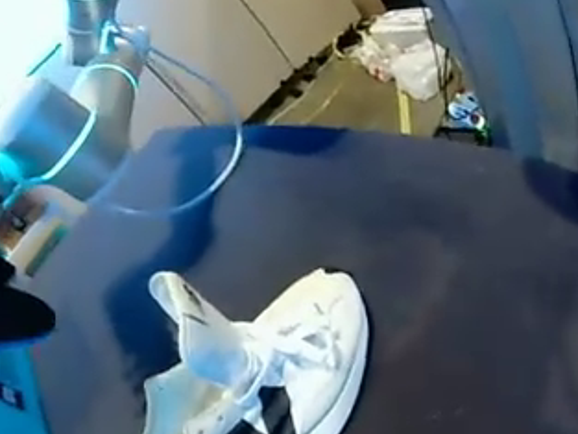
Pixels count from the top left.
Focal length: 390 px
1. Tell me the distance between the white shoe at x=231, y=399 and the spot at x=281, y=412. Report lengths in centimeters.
approx. 4.5 centimetres
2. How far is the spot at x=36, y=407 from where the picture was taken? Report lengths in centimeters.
approx. 46.7 centimetres
